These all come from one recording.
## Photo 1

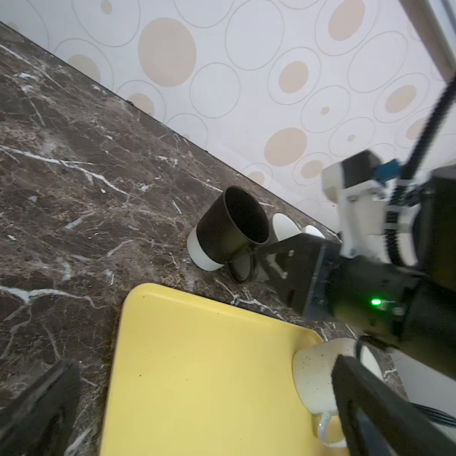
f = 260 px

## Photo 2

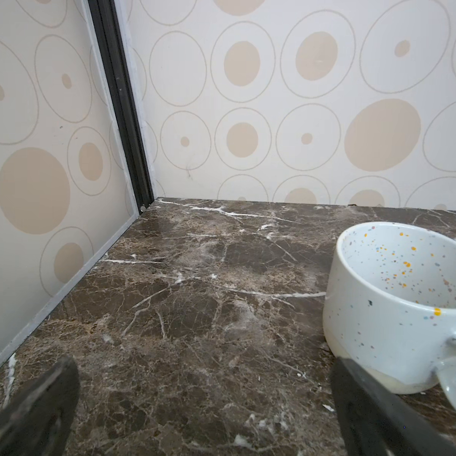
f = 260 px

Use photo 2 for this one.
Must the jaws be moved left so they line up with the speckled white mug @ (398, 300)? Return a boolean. false
